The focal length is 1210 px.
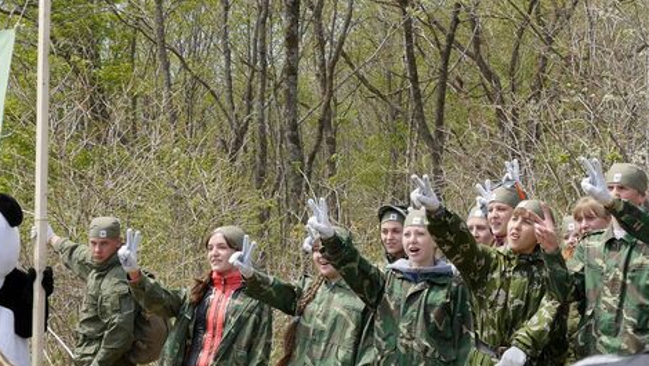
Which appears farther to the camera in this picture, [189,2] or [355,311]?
[189,2]

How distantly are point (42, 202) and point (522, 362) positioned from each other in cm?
271

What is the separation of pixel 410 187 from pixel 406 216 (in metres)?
11.2

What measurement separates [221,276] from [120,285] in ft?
2.90

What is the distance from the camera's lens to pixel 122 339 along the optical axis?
8345mm

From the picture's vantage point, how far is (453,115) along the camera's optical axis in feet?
96.1

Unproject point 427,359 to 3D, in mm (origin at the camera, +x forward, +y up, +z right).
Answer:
(7144, -1040, 604)

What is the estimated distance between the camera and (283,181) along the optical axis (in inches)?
787

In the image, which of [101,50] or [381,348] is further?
[101,50]

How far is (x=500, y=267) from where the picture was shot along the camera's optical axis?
272 inches

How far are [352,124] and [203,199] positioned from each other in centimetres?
2270

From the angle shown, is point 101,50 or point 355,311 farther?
point 101,50

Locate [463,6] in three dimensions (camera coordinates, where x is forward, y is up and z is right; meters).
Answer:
(18.88, 2.74, 2.15)

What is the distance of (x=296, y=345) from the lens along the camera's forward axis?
7.76 meters

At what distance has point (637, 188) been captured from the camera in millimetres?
6782

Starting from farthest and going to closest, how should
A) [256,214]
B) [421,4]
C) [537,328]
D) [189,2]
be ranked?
1. [189,2]
2. [421,4]
3. [256,214]
4. [537,328]

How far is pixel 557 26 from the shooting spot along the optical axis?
15.6 m

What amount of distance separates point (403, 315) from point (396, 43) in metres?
22.6

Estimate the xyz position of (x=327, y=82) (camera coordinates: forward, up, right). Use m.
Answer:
(22.29, 1.85, 0.06)

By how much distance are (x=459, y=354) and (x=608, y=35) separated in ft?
14.9

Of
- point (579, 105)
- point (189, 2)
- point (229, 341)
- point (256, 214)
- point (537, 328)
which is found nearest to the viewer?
point (537, 328)

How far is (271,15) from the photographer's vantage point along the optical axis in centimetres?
2621

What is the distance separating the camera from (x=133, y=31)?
2018 cm
